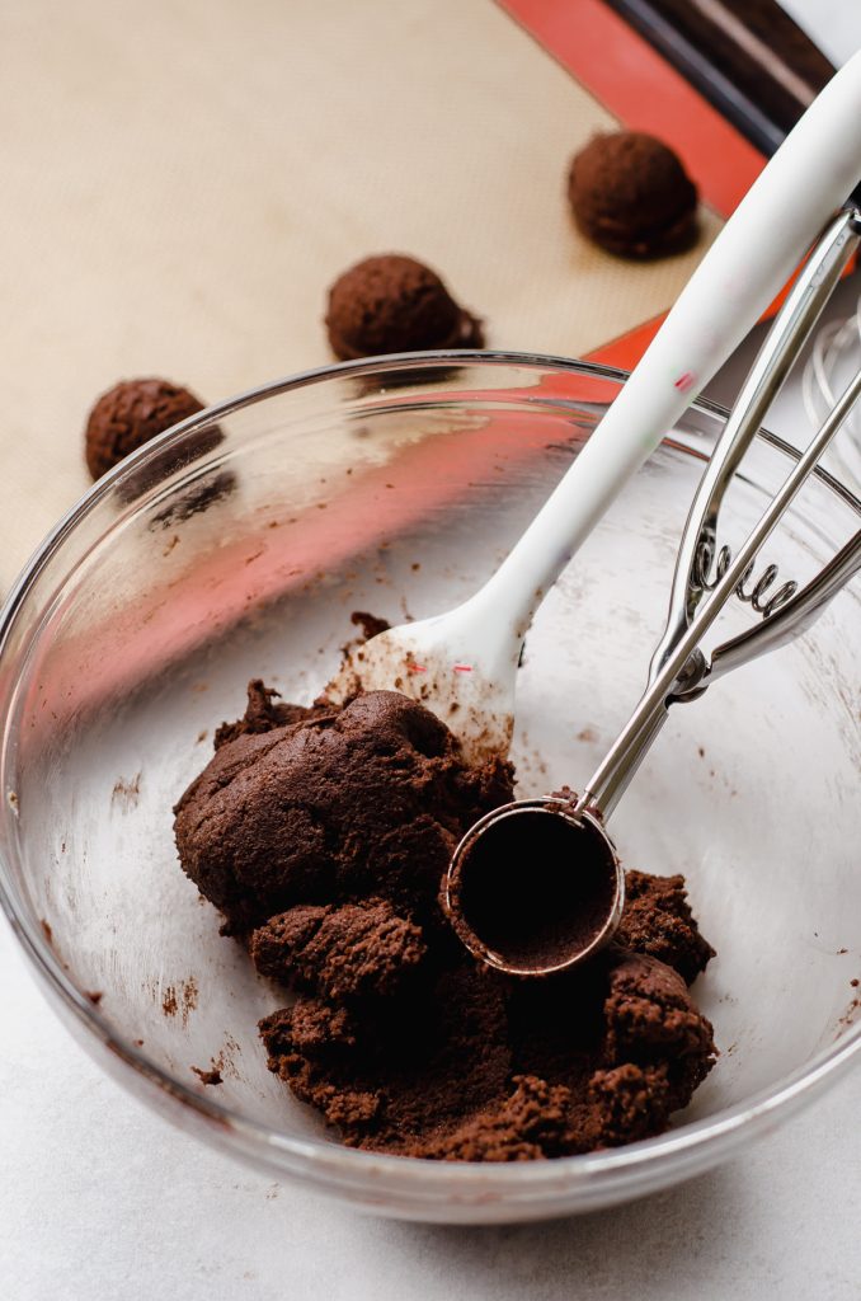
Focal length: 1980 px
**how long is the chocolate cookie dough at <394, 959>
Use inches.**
Probably 5.3 inches.

